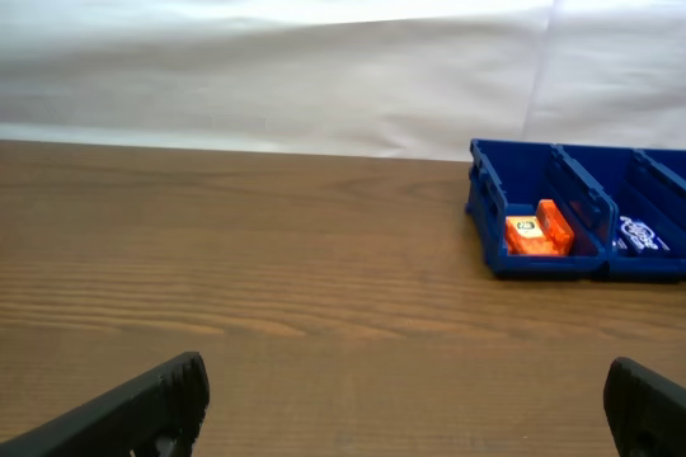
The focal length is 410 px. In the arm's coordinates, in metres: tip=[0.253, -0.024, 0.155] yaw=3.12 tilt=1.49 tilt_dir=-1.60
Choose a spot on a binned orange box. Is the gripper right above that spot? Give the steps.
Binned orange box: pixel (549, 215)
Where the gripper would land: below the picture
Error right in the picture ≈ 0.143 m
Error up in the picture ≈ 0.304 m
Picture right, in the arm's axes = (cos(yaw), sin(yaw)) = (cos(3.12), sin(3.12)) = (-1.000, 0.022)
Picture up, in the arm's axes = (-sin(yaw), cos(yaw)) = (-0.022, -1.000)
Move = error right · picture right + error up · picture up = 0.143 · (-1.000, 0.022) + 0.304 · (-0.022, -1.000) = (-0.150, -0.301) m
Goal = tip + move = (0.253, -0.024) + (-0.150, -0.301) = (0.103, -0.325) m
Distance to move = √((-0.150)² + (-0.301)²) = 0.336 m
Lined up (within 0.02 m)? 0.336 ≥ 0.02, so no
